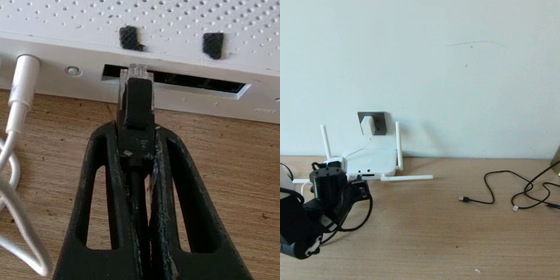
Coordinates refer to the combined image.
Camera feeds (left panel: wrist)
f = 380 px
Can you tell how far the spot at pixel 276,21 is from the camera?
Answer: approx. 14.6cm
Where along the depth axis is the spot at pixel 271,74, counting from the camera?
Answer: approx. 13.9cm
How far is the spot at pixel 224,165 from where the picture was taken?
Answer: approx. 16.1cm
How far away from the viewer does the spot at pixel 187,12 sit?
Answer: approx. 14.1cm
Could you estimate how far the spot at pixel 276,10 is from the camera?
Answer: approx. 14.8cm
